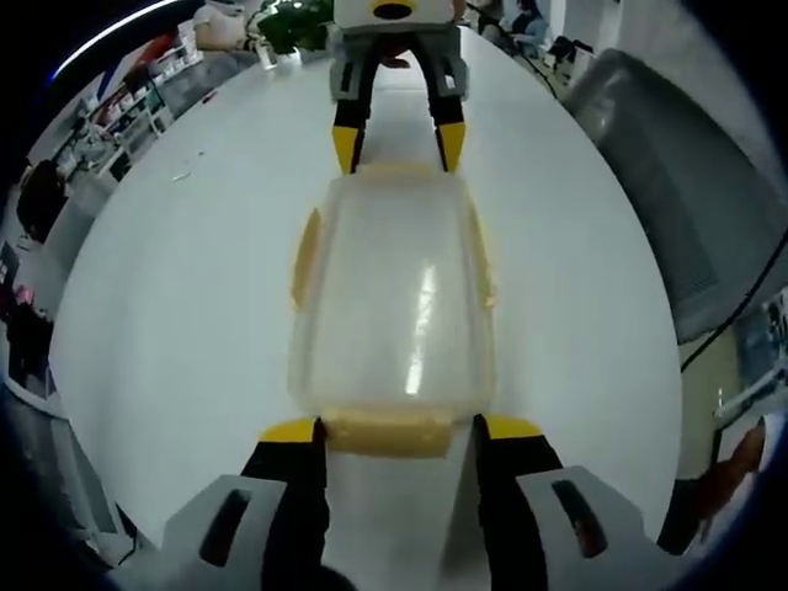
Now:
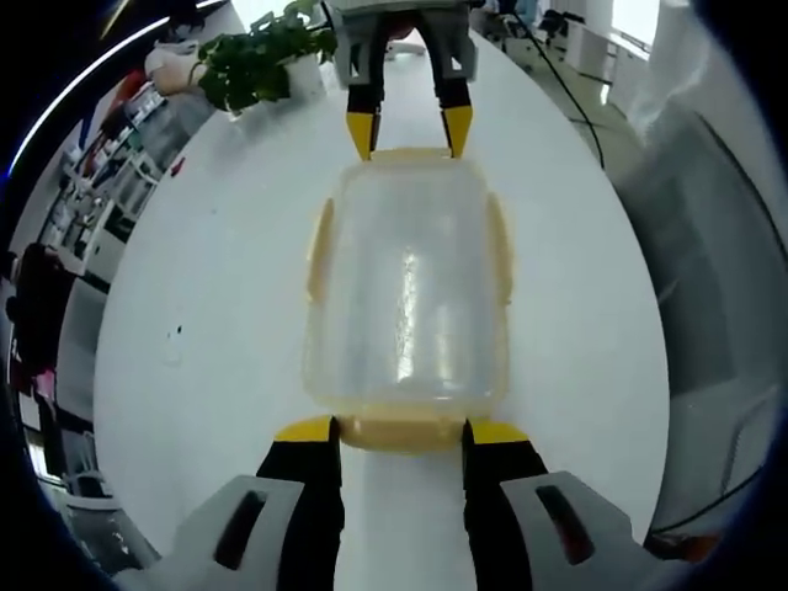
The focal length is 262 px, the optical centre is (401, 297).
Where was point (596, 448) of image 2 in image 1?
[561, 190]
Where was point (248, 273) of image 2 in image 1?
[279, 113]
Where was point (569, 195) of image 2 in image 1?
[519, 94]
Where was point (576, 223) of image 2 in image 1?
[522, 102]
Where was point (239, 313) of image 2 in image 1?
[266, 128]
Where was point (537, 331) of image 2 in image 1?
[489, 124]
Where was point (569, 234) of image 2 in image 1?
[516, 104]
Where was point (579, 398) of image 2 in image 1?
[530, 156]
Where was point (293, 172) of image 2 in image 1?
[324, 79]
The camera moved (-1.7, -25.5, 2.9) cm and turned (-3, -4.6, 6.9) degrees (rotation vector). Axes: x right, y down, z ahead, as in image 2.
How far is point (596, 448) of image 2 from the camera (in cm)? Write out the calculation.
Same point in image 1: (561, 190)
Lens distortion: too large to triangulate
Estimated depth ≈ 14.6 cm
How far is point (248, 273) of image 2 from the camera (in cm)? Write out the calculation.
Same point in image 1: (279, 113)
Lens distortion: too large to triangulate
Estimated depth ≈ 27.6 cm
